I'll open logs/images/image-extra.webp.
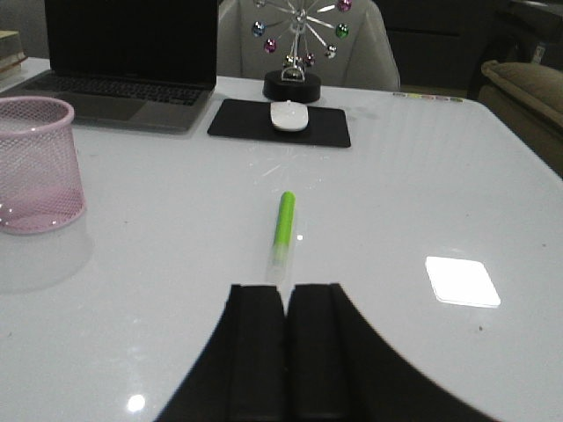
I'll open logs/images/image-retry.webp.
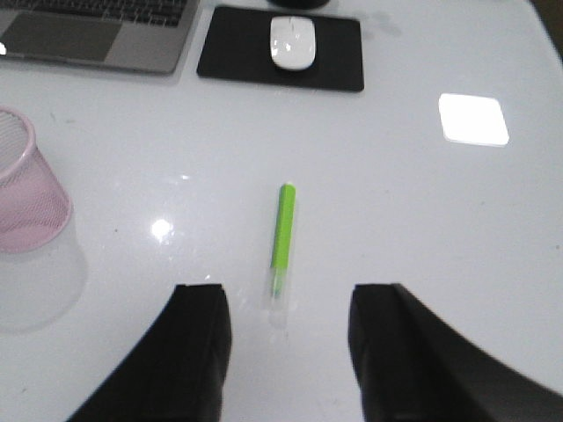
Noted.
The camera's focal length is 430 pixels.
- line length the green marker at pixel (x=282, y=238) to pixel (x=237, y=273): 5 centimetres
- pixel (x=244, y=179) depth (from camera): 45 centimetres
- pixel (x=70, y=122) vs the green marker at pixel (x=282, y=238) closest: the green marker at pixel (x=282, y=238)
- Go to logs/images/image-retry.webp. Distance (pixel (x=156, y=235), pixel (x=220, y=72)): 24 centimetres
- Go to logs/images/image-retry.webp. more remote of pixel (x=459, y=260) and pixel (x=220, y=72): pixel (x=220, y=72)
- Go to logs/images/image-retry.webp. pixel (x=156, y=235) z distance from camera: 40 centimetres
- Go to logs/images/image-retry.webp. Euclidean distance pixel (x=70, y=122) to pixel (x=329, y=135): 28 centimetres
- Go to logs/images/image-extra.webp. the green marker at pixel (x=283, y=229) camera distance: 41 centimetres
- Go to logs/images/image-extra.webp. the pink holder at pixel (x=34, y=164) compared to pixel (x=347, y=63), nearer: the pink holder at pixel (x=34, y=164)
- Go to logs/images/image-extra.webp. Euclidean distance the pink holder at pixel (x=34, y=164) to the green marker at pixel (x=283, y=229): 22 centimetres
